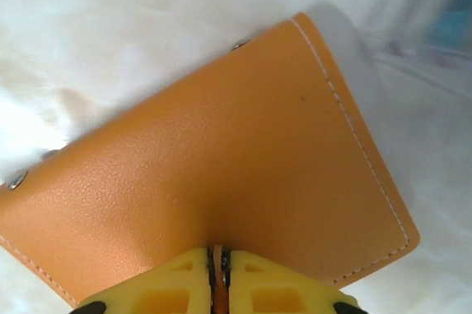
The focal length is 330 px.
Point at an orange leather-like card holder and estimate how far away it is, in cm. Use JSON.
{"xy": [253, 157], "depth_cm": 8.8}
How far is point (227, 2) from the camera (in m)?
0.083
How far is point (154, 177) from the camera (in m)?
0.090
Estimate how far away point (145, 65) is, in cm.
8.9
